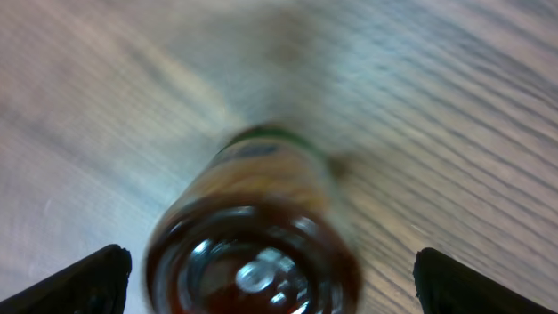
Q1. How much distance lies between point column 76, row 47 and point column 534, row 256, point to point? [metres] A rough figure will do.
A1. approximately 0.27 metres

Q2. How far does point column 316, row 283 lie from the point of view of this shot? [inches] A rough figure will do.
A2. approximately 3 inches

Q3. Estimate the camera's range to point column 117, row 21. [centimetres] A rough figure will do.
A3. approximately 14 centimetres

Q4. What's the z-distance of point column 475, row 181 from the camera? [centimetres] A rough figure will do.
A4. approximately 15 centimetres

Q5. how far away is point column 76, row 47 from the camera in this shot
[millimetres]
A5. approximately 143 millimetres

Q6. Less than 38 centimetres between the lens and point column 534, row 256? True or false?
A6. true

